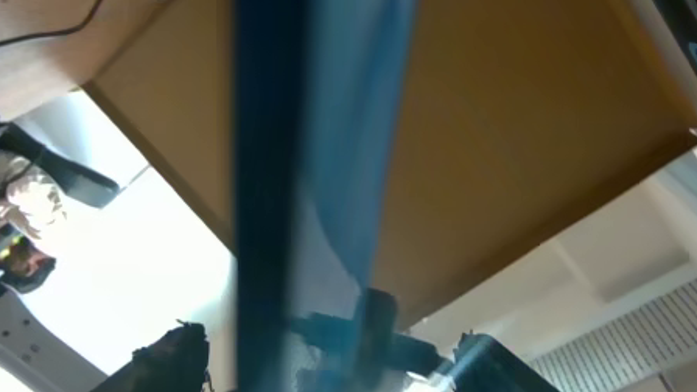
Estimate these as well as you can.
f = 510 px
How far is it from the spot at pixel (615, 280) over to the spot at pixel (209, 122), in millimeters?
About 1756 millimeters.
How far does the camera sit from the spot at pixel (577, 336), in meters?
2.077 meters, roughly.
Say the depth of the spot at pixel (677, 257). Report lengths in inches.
About 74.8 inches from the camera.
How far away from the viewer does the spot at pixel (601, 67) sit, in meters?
That's 0.868 meters.
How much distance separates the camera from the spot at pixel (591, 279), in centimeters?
That's 202.7 centimeters.
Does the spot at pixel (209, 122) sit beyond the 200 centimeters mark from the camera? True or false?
false
